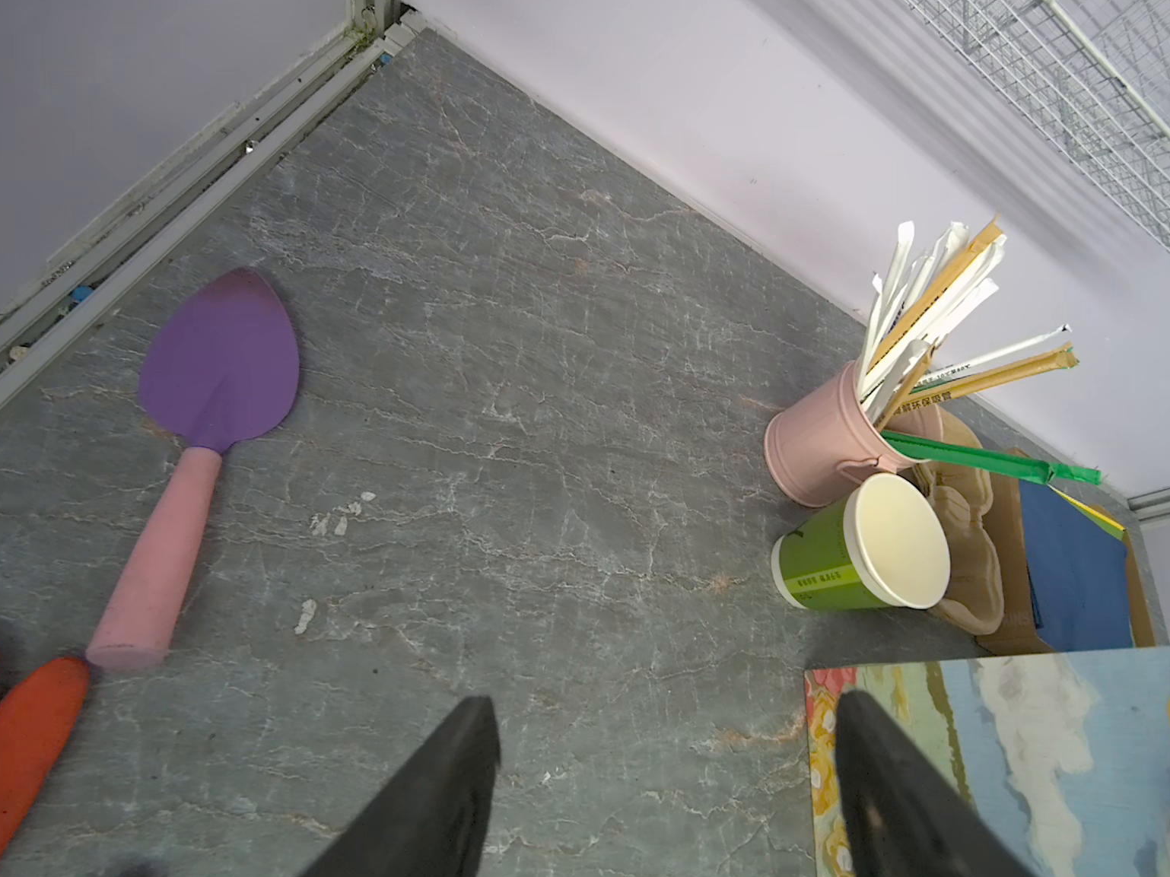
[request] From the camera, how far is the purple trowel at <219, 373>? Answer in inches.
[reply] Its depth is about 11.8 in.
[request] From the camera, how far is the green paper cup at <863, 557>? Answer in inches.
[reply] Its depth is about 13.3 in.
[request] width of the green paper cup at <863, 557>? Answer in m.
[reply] That'd be about 0.080 m.
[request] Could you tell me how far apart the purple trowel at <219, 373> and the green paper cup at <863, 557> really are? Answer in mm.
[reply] That's roughly 408 mm.
